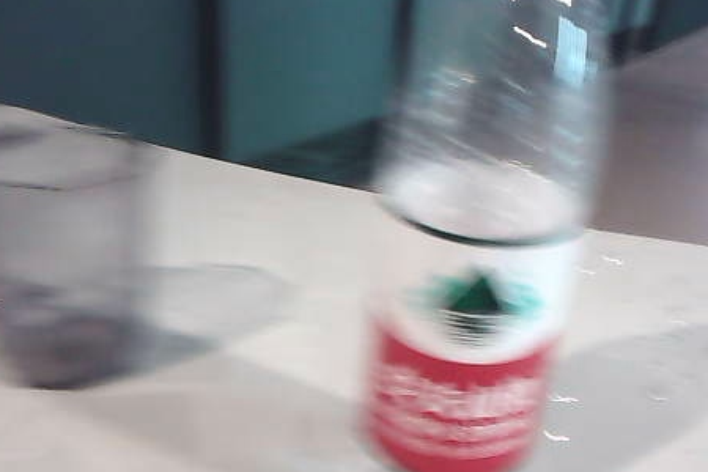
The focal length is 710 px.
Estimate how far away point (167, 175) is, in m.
0.566
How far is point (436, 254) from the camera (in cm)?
20.6
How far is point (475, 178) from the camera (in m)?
0.198
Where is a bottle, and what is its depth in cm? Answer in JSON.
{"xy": [491, 153], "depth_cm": 19.6}
